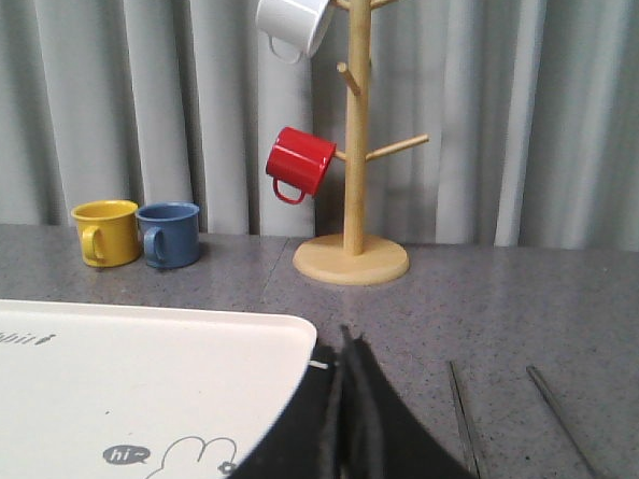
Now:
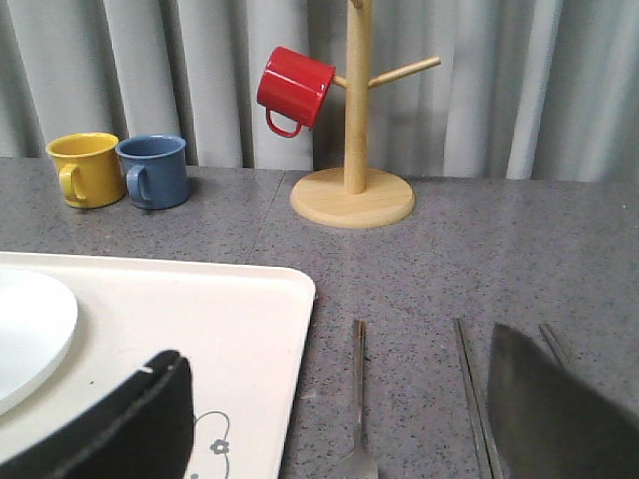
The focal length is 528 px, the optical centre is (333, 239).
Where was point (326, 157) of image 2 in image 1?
[326, 225]
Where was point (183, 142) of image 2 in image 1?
[196, 208]
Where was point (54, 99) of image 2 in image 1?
[79, 172]
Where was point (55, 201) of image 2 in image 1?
[74, 261]
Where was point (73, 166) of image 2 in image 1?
[95, 227]
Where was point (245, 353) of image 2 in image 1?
[251, 389]
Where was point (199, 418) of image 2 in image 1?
[208, 443]
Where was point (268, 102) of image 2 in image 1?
[275, 173]
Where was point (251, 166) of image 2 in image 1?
[257, 233]
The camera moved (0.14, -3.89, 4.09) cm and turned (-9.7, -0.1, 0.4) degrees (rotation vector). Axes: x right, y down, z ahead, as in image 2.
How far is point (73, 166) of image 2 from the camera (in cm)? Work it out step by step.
In image 1: (95, 227)
Lens distortion: small
Without the rotation = (95, 227) rotated by (9.7, 0.1, -0.4) degrees = (91, 138)
Disparity in y = 138 - 166 = -28 px
Pixels from centre = 138 - 239 = -101 px
Depth = (focal length * move down - pixels from centre * move ahead) / disparity = (528 * (-3.89) - (-101) * 4.09) / (-28) = (-2053.92 - (-413.09)) / (-28) = -1640.83 / (-28) = 58.6 cm
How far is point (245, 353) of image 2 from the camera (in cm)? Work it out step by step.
In image 1: (251, 389)
Lens distortion: small
Without the rotation = (251, 389) rotated by (9.7, 0.1, -0.4) degrees = (255, 296)
Disparity in y = 296 - 353 = -57 px
Pixels from centre = 296 - 239 = 57 px
Depth = (focal length * move down - pixels from centre * move ahead) / disparity = (528 * (-3.89) - 57 * 4.09) / (-57) = (-2053.92 - 233.13) / (-57) = -2287.05 / (-57) = 40.1 cm
